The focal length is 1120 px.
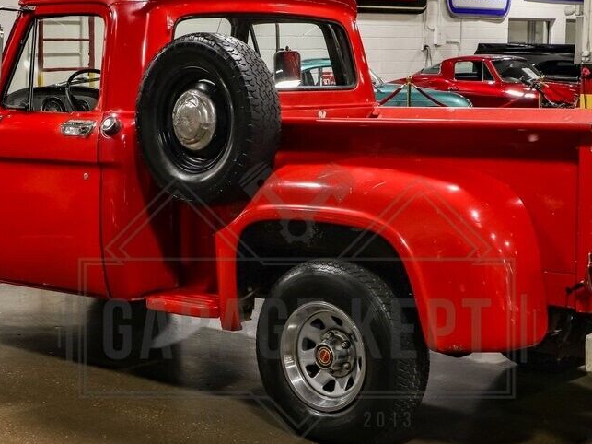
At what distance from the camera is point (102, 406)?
5.32 meters

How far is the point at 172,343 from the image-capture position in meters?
6.57

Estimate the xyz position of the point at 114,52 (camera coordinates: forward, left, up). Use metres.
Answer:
(5.32, 0.87, 0.81)

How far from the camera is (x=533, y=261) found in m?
4.12

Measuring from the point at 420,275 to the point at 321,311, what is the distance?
1.88 ft

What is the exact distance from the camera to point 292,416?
4796 millimetres

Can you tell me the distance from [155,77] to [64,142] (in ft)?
2.31

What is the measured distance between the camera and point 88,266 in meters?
5.34

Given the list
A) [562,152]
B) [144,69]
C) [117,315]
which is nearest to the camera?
[562,152]

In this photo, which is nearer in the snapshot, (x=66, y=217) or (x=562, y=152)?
(x=562, y=152)

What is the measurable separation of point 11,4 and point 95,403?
883 centimetres

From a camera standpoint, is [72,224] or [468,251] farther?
[72,224]

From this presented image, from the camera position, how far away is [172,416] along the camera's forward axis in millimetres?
5167

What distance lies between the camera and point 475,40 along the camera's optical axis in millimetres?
23408

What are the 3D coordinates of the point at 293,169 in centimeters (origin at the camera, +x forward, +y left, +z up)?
(471, 1, 22)

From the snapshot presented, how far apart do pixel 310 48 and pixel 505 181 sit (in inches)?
88.6

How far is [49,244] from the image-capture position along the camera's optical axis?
549cm

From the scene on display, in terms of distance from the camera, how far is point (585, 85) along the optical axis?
14147 mm

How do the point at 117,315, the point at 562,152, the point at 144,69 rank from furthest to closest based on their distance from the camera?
the point at 117,315
the point at 144,69
the point at 562,152

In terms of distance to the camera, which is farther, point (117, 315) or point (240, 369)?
point (117, 315)

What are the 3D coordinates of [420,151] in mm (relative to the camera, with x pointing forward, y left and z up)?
(4359, -486, 275)

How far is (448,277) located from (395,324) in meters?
0.36

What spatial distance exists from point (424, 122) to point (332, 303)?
839 millimetres
